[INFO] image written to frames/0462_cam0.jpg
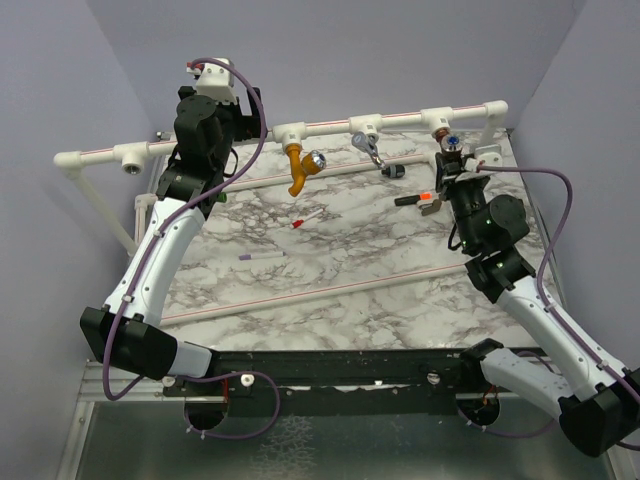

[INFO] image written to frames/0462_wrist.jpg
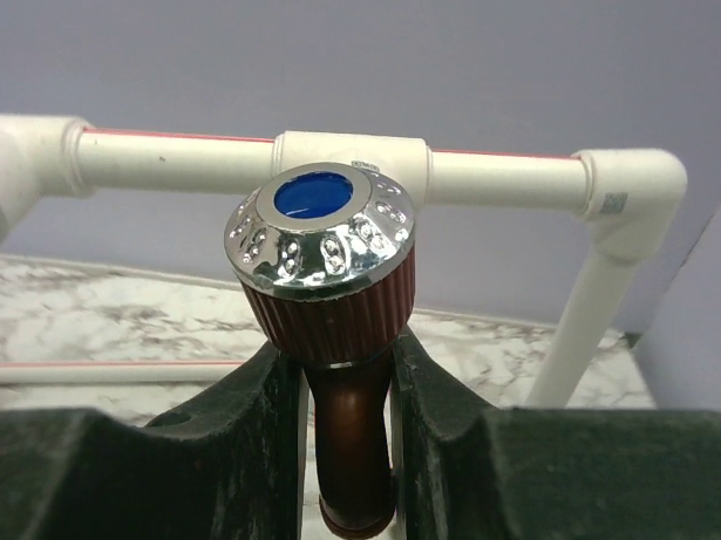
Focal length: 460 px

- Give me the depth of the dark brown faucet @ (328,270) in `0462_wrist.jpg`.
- about 8.6cm
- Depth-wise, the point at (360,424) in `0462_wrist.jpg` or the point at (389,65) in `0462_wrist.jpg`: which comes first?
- the point at (360,424) in `0462_wrist.jpg`
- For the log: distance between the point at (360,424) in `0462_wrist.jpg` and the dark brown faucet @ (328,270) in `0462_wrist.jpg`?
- about 4.6cm
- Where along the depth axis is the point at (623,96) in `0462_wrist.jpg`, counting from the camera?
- about 49.6cm
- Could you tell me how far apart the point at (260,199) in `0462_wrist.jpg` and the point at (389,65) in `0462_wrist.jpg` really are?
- about 46.2cm
